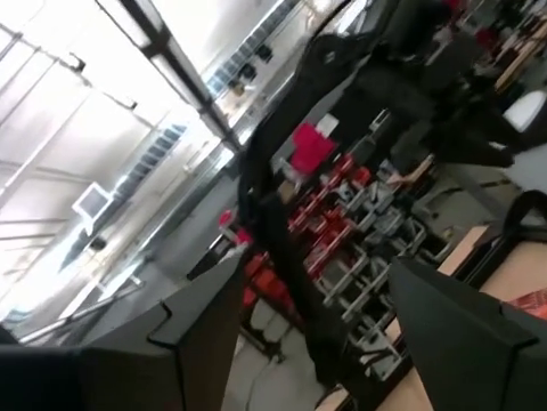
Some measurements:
Between the surface at column 337, row 190 and the surface at column 369, row 66, the distance is 5.9ft.
From where the picture was taken, the surface at column 337, row 190 is about 7.4ft away.
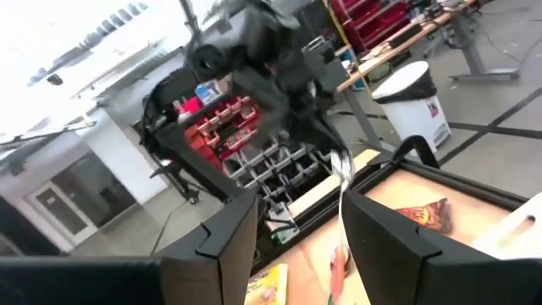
Between the surface at column 207, row 137 and the surface at column 86, row 154, the distance is 11.1ft.
From where the picture was taken, the surface at column 214, row 153 is about 7.9ft away.
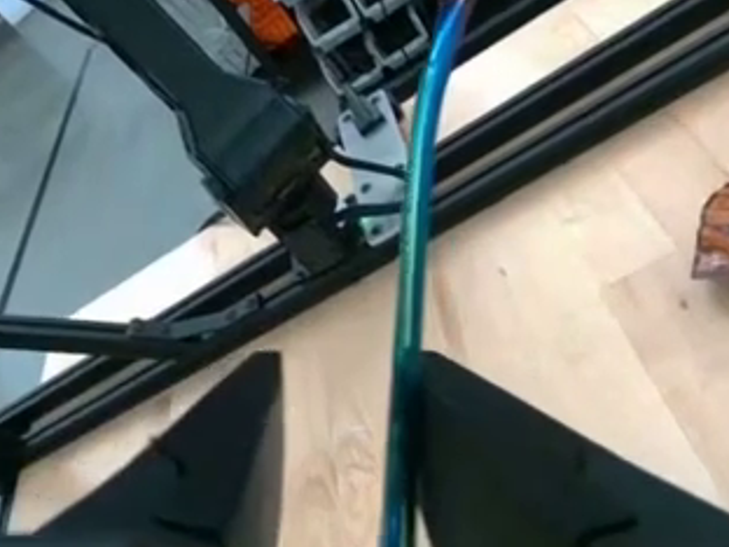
Between the surface at column 253, row 480 and the surface at column 386, row 22, the distance is 7.2ft.
From where the picture was taken, the surface at column 554, row 45 is about 2.0ft away.
